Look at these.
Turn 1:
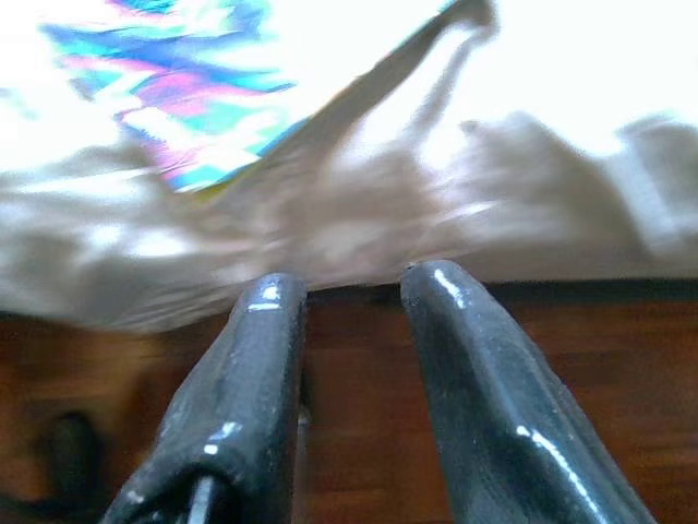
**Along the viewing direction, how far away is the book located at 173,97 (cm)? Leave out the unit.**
23.3

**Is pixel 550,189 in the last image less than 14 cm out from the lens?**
no

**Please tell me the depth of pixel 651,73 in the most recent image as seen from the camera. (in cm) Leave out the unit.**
25.1

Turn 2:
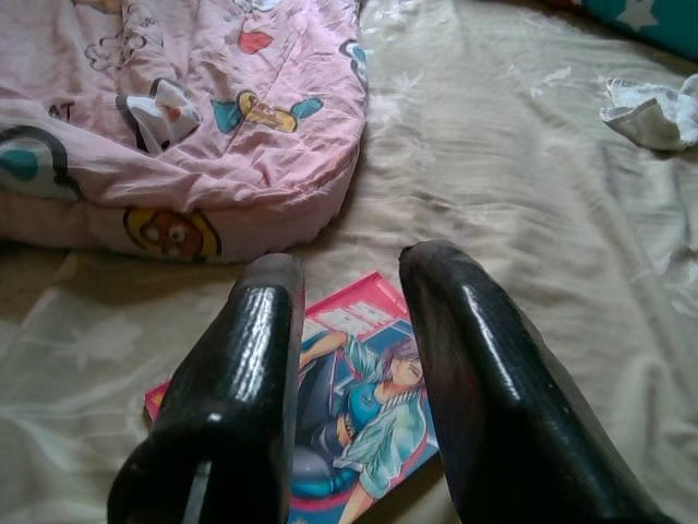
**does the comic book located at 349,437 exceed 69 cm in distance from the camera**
no

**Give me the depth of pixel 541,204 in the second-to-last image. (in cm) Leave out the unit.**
26.4

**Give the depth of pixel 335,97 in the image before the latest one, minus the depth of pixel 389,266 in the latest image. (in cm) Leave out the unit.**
-17.8

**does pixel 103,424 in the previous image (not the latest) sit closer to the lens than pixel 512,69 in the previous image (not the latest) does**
no

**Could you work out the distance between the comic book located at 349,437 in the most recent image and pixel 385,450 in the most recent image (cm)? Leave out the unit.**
2.5

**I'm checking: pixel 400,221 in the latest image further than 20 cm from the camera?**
yes

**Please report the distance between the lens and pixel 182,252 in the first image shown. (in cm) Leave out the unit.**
25.6

